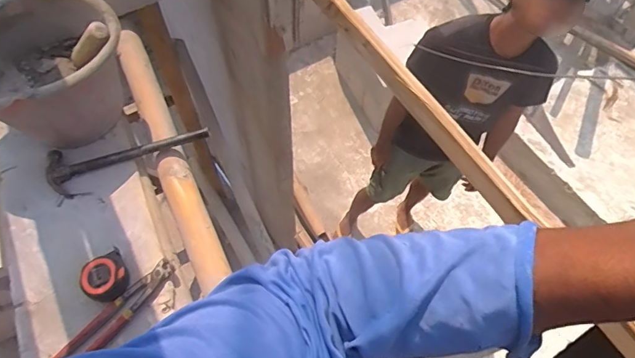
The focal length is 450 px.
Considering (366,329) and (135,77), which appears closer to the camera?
(366,329)

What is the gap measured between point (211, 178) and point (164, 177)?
3.727 ft

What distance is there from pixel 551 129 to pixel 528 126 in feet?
0.387

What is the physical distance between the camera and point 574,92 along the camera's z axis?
101.60 inches

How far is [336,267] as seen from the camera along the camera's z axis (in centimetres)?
28.5

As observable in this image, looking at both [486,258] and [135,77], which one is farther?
[135,77]

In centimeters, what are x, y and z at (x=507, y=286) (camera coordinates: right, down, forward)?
(9.3, 5.2, 23.1)

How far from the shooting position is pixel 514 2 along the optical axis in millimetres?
1285

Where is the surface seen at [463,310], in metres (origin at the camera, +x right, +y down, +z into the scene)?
(0.075, 0.069, 0.244)

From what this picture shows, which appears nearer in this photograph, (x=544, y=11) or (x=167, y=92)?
(x=544, y=11)

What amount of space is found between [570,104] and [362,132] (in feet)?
3.689

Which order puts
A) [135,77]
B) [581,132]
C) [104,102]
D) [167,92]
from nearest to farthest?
[104,102]
[135,77]
[167,92]
[581,132]

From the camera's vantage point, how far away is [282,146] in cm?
147.3

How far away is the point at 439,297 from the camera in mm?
251

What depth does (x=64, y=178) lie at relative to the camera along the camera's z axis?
817mm

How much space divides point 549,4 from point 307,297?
1245 mm

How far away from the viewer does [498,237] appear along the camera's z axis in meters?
0.246

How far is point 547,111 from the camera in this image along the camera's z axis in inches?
100.93

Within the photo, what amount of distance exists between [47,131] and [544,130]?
239.1cm

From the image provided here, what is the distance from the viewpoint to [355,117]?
9.065ft

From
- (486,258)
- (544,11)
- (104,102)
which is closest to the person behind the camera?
(486,258)

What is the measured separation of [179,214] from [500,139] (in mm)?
1269

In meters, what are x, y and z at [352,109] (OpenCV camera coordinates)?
(0.209, -0.424, 2.761)
